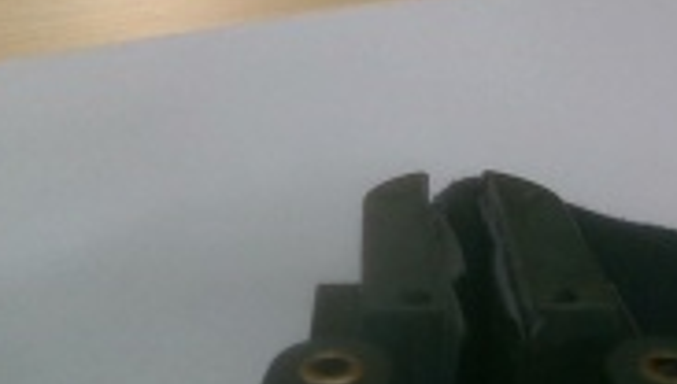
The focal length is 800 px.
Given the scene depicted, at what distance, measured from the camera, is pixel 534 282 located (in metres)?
0.083

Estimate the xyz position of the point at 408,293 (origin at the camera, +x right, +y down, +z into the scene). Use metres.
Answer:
(0.007, 0.011, 0.083)

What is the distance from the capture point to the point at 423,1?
323 millimetres

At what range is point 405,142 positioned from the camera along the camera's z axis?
27.0cm

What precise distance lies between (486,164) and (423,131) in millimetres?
24

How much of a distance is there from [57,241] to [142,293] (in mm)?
28

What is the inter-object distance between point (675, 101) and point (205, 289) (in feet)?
0.678

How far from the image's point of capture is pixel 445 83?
0.963 feet

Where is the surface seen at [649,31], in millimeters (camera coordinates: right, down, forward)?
(136, -70, 343)

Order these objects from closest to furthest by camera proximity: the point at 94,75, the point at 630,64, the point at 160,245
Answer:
1. the point at 160,245
2. the point at 94,75
3. the point at 630,64

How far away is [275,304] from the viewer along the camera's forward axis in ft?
0.724

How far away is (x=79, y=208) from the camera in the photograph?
22.8cm

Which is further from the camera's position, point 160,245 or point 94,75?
point 94,75

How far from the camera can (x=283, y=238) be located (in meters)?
0.235

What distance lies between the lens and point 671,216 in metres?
0.273

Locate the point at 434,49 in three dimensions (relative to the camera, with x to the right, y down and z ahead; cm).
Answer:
(3.7, -5.4, 30.5)

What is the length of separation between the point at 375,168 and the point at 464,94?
0.179ft

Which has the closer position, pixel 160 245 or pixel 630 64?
pixel 160 245

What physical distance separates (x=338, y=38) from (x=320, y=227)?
0.088m

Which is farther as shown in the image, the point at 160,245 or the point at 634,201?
the point at 634,201

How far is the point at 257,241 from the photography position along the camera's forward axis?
0.763 ft

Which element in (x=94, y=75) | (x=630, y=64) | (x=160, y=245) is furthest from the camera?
(x=630, y=64)

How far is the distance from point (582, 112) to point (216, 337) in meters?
0.167
